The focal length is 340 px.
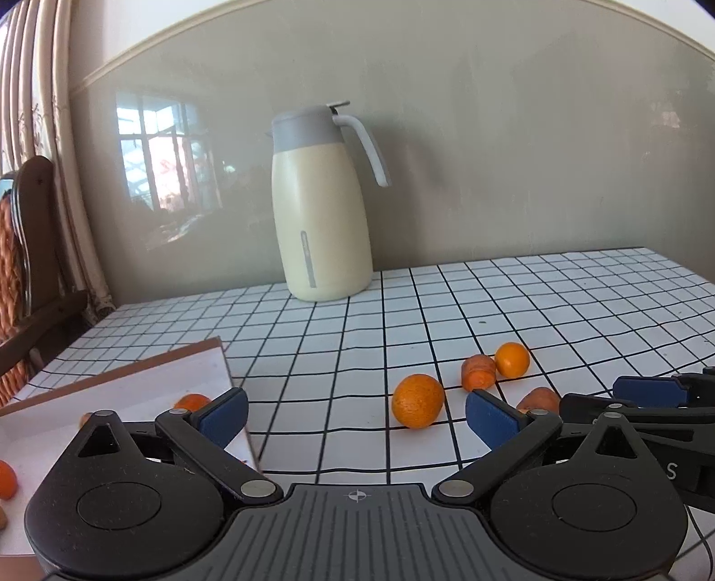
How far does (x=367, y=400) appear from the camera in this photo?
273 millimetres

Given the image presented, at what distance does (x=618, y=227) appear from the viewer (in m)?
0.54

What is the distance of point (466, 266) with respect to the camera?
54.3 centimetres

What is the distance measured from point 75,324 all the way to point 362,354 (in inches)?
26.48

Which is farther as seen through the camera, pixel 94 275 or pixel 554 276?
pixel 94 275

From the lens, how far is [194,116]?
1.726 feet

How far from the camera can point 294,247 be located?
458 millimetres

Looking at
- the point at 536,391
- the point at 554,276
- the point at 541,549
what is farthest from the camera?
the point at 554,276

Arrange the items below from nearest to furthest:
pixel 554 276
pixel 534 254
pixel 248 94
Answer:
pixel 554 276
pixel 248 94
pixel 534 254

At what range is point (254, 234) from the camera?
0.60m

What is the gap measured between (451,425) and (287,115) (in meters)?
0.41

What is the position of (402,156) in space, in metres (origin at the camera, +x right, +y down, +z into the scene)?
(0.076, -0.227, 0.538)

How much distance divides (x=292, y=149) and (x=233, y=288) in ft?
1.07

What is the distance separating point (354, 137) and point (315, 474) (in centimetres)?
47.0

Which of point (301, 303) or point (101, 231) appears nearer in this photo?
point (301, 303)

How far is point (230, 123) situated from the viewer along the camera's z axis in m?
0.53

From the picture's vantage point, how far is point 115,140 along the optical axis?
0.54 meters

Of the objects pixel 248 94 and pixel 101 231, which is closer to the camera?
pixel 248 94

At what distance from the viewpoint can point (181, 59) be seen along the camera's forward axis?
1.581ft

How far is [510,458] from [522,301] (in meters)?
0.38

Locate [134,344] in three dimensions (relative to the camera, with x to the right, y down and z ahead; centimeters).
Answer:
(-34.1, 7.8, 43.0)

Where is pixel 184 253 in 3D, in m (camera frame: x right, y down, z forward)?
(-0.352, -0.079, 0.621)
